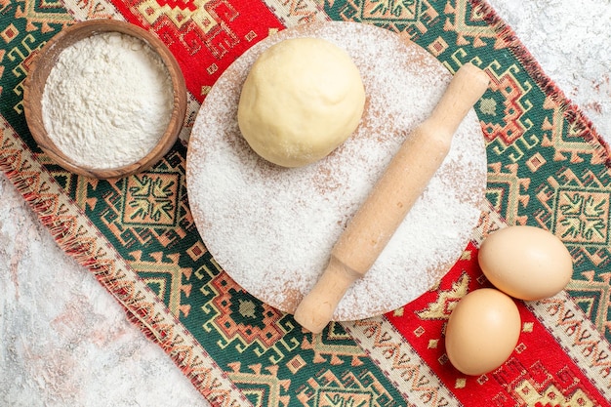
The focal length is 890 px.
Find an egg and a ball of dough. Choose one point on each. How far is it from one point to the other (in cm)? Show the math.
Egg: pixel (525, 262), depth ~ 53.9 cm
Ball of dough: pixel (301, 101), depth ~ 50.4 cm
Gap in the image plane ~ 16.5 cm
Depth gap = 53.9 - 50.4 = 3.5 cm
Total distance = sqrt(gap in the image plane**2 + depth gap**2) = sqrt(16.5**2 + 3.5**2) = 16.9 cm
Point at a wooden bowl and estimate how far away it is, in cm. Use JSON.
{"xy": [49, 64], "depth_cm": 54.8}
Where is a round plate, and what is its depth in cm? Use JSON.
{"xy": [330, 189], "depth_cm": 54.6}
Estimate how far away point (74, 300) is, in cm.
58.7
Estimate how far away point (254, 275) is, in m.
0.549
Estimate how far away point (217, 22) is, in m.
0.576
